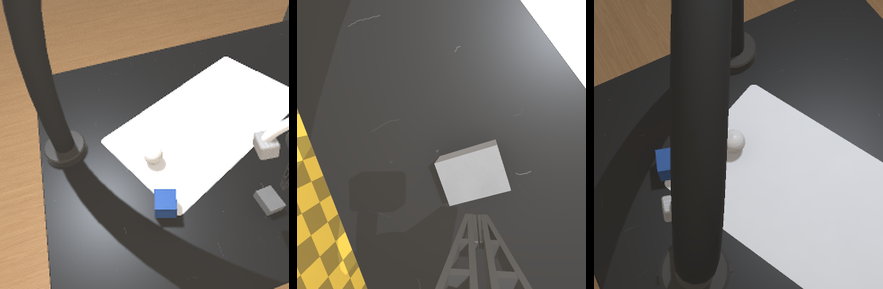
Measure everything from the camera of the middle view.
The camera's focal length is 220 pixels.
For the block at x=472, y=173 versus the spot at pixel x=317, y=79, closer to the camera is the block at x=472, y=173.
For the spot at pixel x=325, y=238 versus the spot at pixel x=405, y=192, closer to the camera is the spot at pixel x=405, y=192.
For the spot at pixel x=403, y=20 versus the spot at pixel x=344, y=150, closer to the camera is the spot at pixel x=403, y=20.
